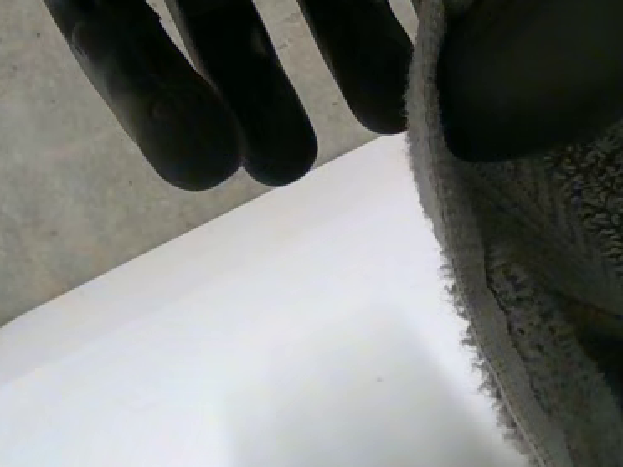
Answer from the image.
Seen from the camera, point [97, 302] lies at a depth of fifty-nine centimetres.
Point [64, 176] has a depth from the camera of sixty-three centimetres.
Along the camera's viewing axis, point [409, 270] is thirty-eight centimetres out.
The z-distance from the camera to point [355, 159] is sixty-three centimetres.
Taking depth into account, point [360, 288] and point [355, 159] are twenty-six centimetres apart.
Point [360, 288] appears at a camera distance of thirty-nine centimetres.
